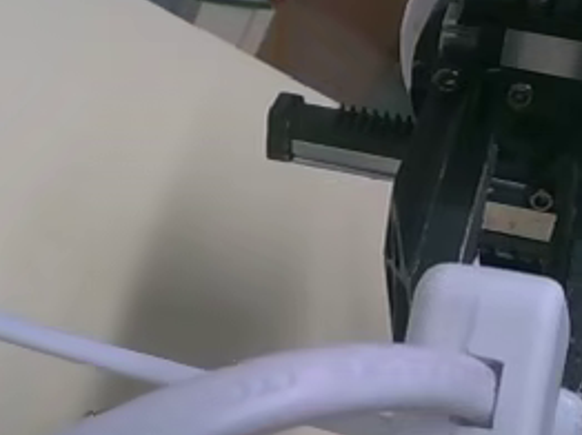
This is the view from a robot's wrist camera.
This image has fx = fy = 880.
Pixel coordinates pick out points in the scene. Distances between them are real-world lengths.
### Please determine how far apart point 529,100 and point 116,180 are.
0.258 meters

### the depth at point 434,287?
0.095 meters

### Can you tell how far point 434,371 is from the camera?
0.076 meters

